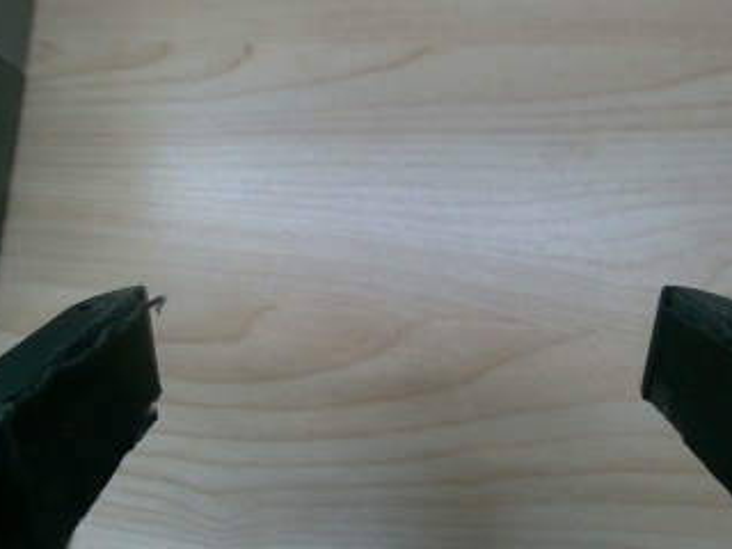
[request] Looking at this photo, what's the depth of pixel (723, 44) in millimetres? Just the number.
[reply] 166
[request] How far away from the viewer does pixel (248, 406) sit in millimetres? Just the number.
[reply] 172
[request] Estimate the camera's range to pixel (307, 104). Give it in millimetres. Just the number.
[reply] 179
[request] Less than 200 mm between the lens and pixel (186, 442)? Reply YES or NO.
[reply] YES
